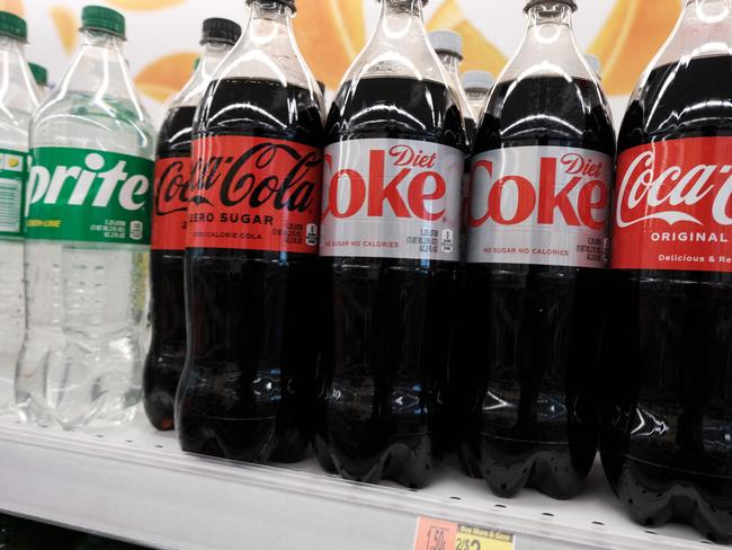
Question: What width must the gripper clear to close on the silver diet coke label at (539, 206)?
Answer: around 3.4 inches

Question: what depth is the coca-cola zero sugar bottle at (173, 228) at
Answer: around 24.7 inches

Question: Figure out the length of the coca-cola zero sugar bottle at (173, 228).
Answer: around 12.1 inches

